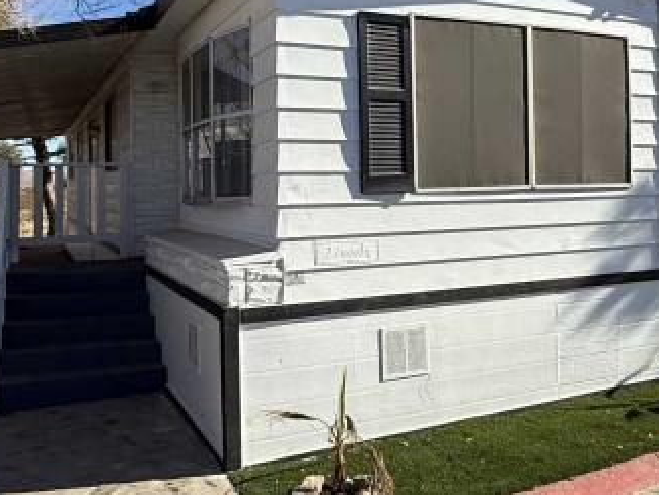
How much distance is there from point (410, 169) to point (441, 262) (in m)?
0.68

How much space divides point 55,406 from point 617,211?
448 cm

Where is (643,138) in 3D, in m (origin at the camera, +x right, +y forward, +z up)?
(2.49, 6.21, 0.85)

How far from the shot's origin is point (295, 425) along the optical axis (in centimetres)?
511

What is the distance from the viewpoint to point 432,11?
211 inches

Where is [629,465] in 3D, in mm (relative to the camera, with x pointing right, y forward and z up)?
(1731, 4680, -1255)

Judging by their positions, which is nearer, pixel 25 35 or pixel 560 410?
pixel 560 410

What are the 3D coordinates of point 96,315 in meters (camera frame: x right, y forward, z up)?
(-1.97, 7.34, -0.56)

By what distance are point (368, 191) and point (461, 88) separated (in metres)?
1.00

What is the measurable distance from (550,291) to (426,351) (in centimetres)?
110

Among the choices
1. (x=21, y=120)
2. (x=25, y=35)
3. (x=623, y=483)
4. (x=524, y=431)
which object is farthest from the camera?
(x=21, y=120)

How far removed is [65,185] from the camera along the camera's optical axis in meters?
11.6

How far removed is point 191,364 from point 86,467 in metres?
0.97

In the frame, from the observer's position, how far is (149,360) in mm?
6869

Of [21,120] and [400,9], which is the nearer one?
[400,9]

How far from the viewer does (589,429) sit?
5.32 m

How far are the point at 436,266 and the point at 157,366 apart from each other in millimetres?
2595

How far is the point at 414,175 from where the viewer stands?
5.27 metres

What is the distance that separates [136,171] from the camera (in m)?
8.74

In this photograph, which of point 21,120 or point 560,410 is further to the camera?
point 21,120

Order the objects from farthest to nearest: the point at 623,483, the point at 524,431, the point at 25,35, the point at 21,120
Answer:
the point at 21,120 → the point at 25,35 → the point at 524,431 → the point at 623,483

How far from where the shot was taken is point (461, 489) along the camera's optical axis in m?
4.43

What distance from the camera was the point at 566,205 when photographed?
590 cm
